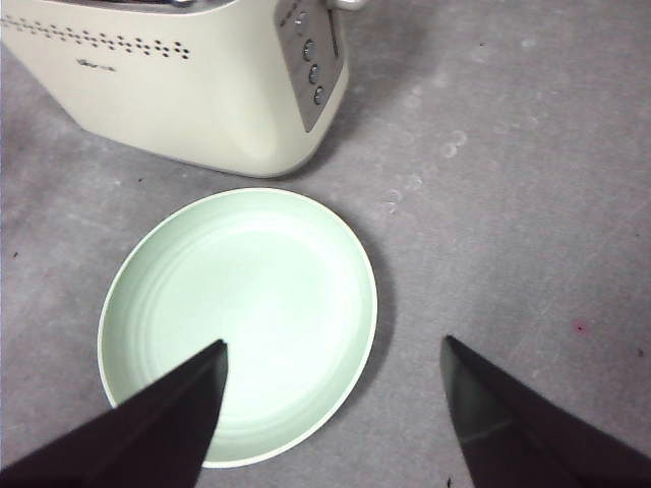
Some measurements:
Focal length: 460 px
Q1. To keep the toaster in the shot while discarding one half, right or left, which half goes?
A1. right

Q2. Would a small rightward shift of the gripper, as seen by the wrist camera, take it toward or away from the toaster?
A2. away from

